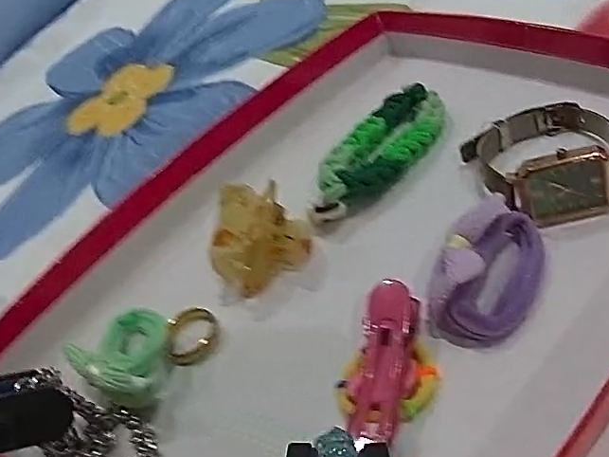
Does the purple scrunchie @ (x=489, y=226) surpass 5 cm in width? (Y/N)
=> N
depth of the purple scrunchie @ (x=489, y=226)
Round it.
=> Close to 18 cm.
